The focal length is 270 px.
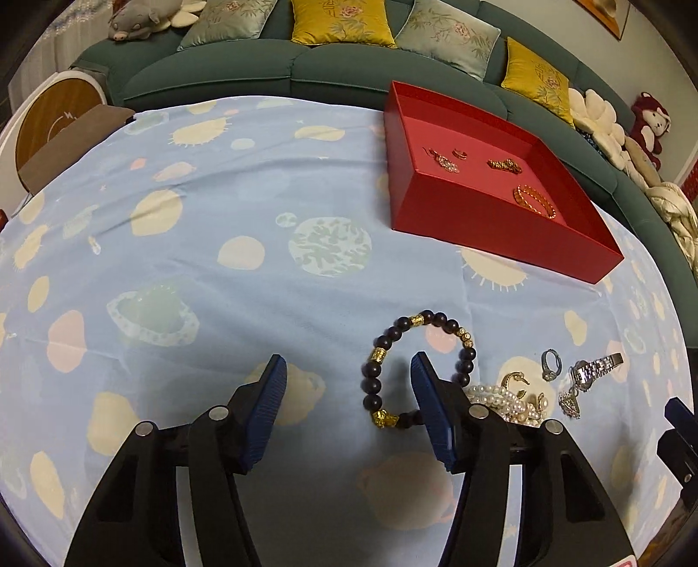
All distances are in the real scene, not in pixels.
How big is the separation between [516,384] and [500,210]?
0.109m

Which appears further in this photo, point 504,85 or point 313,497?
point 504,85

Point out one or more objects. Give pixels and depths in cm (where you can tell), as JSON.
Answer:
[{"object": "dark bead bracelet", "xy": [372, 370]}, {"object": "red tray", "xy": [501, 244], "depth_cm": 17.6}, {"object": "silver watch", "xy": [590, 371]}, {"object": "pearl strand", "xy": [501, 399]}]

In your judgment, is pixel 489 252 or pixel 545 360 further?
pixel 489 252

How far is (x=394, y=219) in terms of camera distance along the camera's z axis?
0.174 metres

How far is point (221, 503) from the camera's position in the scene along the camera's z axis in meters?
0.042

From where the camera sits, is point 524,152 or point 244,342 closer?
point 244,342

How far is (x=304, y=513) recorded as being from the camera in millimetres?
88

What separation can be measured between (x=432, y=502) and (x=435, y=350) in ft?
0.269

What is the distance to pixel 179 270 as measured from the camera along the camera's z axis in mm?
139

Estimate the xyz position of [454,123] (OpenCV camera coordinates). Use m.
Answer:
(0.144, -0.235, 0.300)

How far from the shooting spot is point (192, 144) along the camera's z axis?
210 mm

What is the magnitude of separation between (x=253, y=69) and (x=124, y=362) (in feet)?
2.893

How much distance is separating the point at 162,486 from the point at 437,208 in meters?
0.187

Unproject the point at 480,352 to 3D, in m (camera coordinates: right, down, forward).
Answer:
(0.076, 0.035, 0.143)

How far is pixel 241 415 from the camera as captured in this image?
7.3cm

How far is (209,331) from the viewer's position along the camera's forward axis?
0.125m

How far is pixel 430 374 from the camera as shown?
97mm
